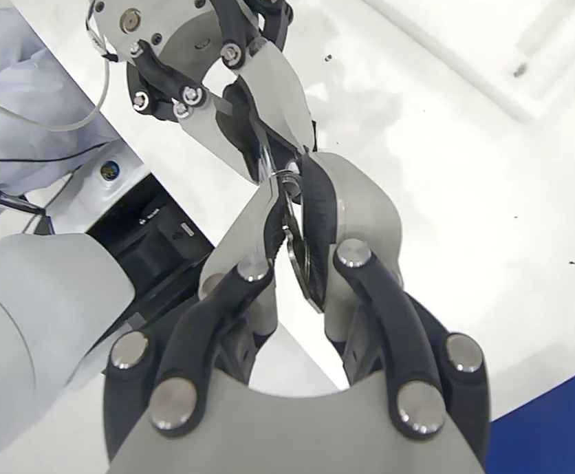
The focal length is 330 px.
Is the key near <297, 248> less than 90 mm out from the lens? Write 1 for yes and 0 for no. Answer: 0
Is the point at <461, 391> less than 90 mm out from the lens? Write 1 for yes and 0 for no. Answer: 1
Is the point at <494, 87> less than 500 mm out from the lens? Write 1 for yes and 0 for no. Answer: 1
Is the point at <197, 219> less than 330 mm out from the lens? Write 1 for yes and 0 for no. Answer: 0
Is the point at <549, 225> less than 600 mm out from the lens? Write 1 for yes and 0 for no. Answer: 1
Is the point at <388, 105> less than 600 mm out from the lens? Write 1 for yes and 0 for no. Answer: 1
